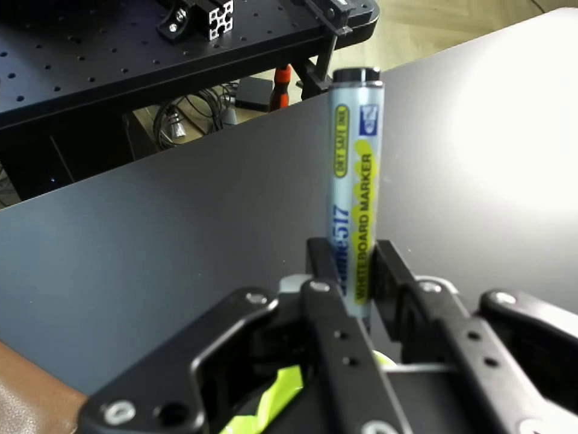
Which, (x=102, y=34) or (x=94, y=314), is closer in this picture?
(x=94, y=314)

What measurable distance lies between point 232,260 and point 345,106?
223 millimetres

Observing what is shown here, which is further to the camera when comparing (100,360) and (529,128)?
(529,128)

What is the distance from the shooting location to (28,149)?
434 mm

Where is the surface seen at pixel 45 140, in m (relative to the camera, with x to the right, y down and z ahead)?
(-0.245, -0.077, 0.436)

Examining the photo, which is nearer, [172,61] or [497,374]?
[497,374]

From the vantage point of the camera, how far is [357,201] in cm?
15.9

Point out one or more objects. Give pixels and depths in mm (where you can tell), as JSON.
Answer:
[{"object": "cup", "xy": [384, 359]}, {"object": "marker", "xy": [358, 181], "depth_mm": 157}]

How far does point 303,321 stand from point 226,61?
14.50 inches

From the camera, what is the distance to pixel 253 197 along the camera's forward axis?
385mm

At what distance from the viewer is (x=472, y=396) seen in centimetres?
8.3

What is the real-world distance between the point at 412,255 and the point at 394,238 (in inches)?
0.82

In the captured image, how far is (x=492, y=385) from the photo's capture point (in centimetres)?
8.2

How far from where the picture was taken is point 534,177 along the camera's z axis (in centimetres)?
43.9

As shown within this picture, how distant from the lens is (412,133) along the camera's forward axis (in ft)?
1.475

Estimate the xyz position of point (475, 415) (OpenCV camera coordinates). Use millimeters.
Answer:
(34, 36, 81)

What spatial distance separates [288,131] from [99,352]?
0.833ft

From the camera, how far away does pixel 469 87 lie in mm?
497
